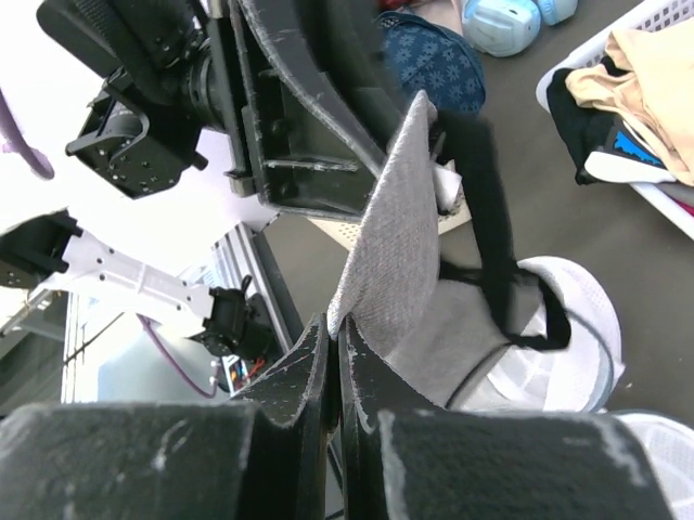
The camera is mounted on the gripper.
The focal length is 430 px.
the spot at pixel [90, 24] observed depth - 21.6 cm
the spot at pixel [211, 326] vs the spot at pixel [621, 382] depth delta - 16.3 cm
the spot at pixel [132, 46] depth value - 22.3 cm
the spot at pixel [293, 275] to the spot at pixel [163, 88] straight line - 52.1 cm
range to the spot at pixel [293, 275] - 75.5 cm
